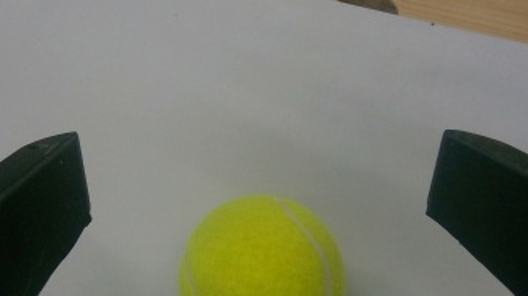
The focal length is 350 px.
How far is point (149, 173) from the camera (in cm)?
21.2
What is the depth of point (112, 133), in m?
0.231
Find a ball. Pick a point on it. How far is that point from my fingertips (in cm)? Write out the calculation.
Where the fingertips would meet: pixel (260, 170), depth ≈ 11.2 cm
Ball: pixel (263, 271), depth ≈ 11.4 cm
Forward = object depth − fingertip depth = 11.4 − 11.2 = 0.2 cm
Right of the fingertips ≈ 0.1 cm
Down from the fingertips ≈ 3.3 cm
Total distance = √(forward² + right² + down²) = √(0.2² + 0.1² + 3.3²) = 3.3 cm
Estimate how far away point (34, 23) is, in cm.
29.9
